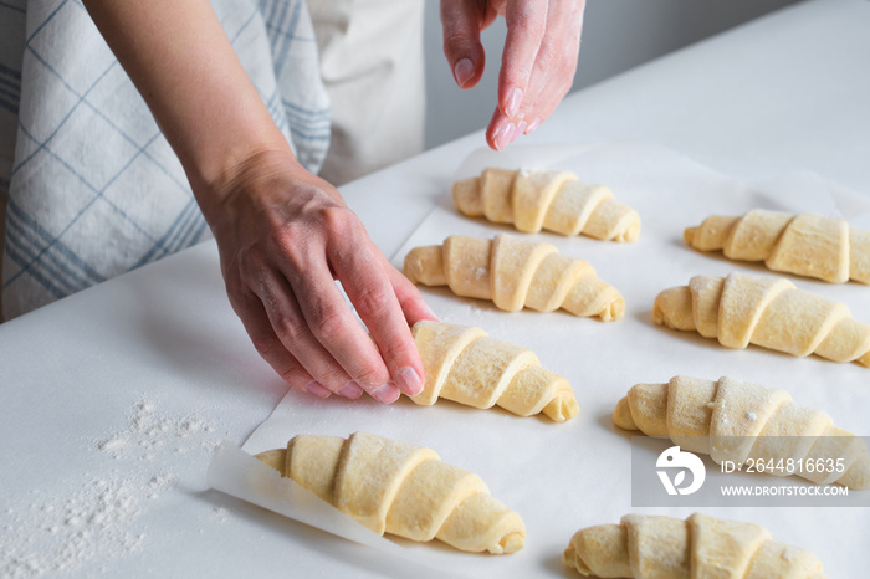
**Question:** How far away from the viewer does the rolled dough croissant near (400, 490) sit (cm)? Number only.
**Answer:** 56.1

**Question:** Give me the range from the camera to the spot at pixel (70, 205). (Unit: cm) Number only.
**Answer:** 73.6

**Question:** From where this photo was taken, how far away is the spot at pixel (51, 486) (cm)? Number only.
**Answer:** 58.3

**Question:** How far away does the spot at pixel (733, 475) sit from the point where this was shot (cm)? Number only.
**Answer:** 59.0

**Question:** what is distance of the spot at pixel (301, 387) to the camera
(Unit: cm) Number only.
**Answer:** 62.6

**Question:** Can you estimate how far the spot at pixel (301, 387) is from the rolled dough croissant near (400, 490) (cm)? Number only.
**Answer:** 9.3

